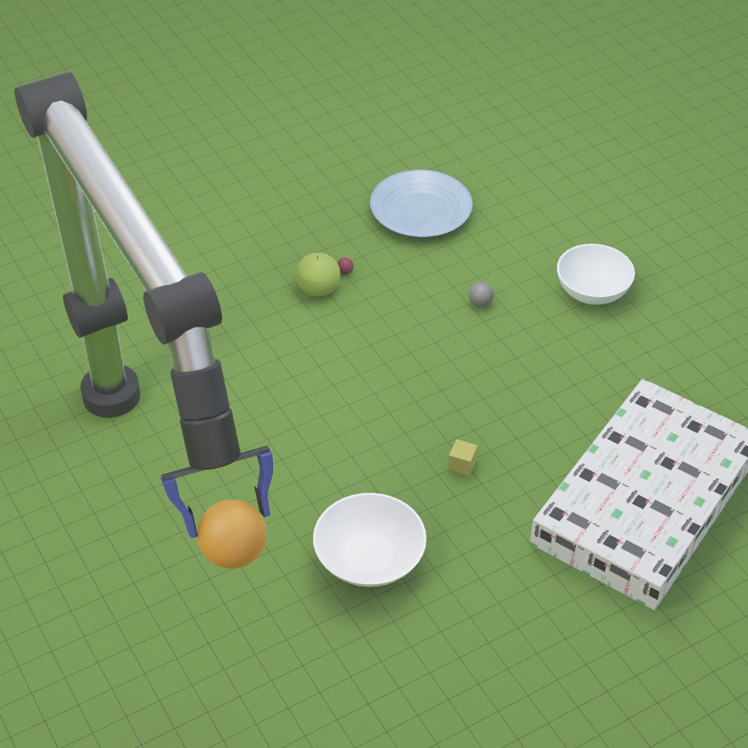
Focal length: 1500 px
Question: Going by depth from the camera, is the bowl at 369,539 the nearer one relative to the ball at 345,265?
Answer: yes

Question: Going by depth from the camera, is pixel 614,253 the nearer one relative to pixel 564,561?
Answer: no

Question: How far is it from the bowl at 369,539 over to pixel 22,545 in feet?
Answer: 1.6

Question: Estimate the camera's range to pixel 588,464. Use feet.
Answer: 6.9

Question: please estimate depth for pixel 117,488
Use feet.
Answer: 7.0

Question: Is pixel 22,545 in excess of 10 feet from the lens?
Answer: no

